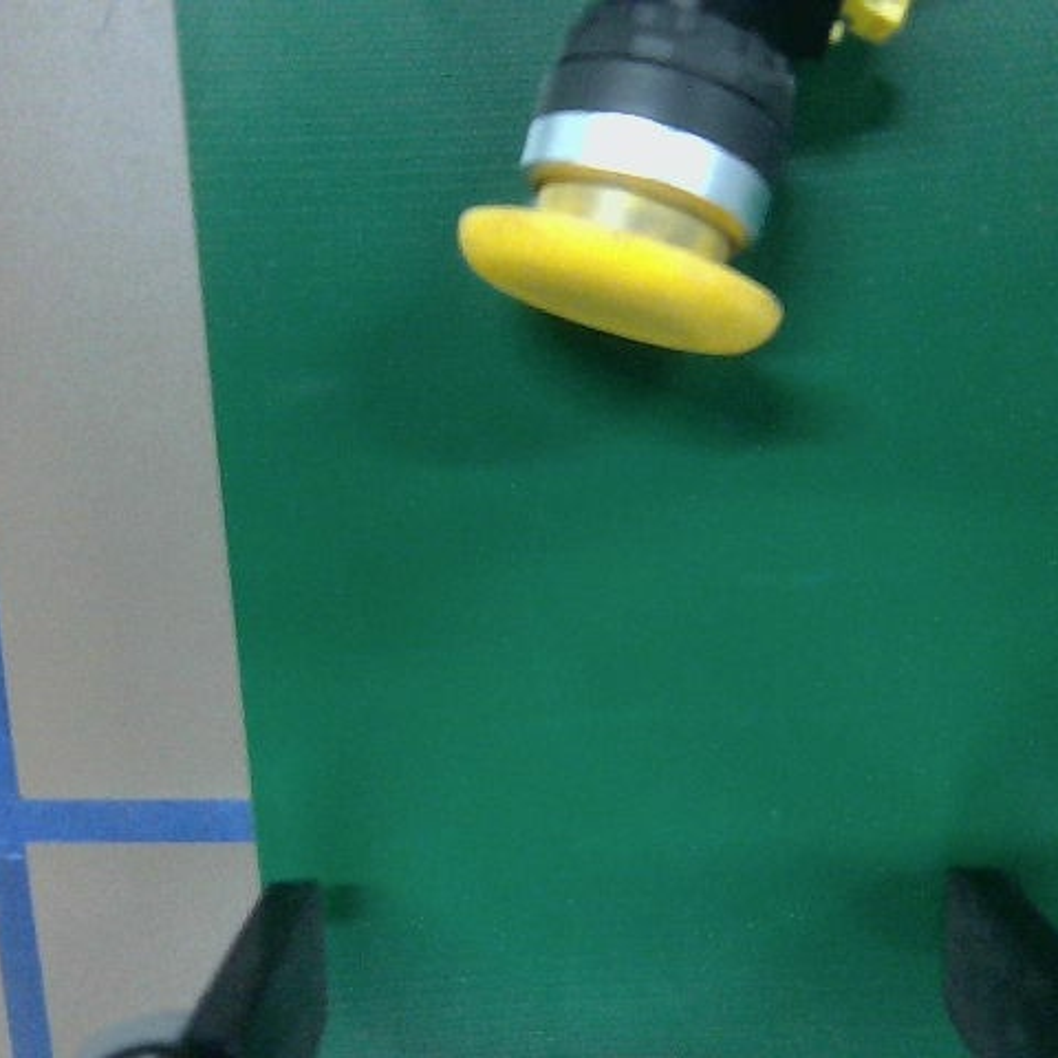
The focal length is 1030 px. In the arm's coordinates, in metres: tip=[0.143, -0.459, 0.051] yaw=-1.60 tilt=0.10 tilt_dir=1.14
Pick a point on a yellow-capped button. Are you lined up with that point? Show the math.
Yellow-capped button: pixel (627, 285)
Spot straight below the gripper: (626, 898)
Error right in the image: about 0.003 m
Error up in the image: about 0.089 m
Image right, in the arm's axes = (cos(yaw), sin(yaw)) = (cos(-1.60), sin(-1.60)) = (-0.029, -1.000)
Image up, in the arm's axes = (-sin(yaw), cos(yaw)) = (1.000, -0.029)
Move = error right * image right + error up * image up = 0.003 * (-0.029, -1.000) + 0.089 * (1.000, -0.029) = (0.089, -0.006) m
New position = tip + move = (0.143, -0.459) + (0.089, -0.006) = (0.232, -0.465) m
Distance to move = sqrt(0.089^2 + (-0.006)^2) = 0.089 m
Lined up (within 0.02 m)? 0.089 >= 0.02, so no
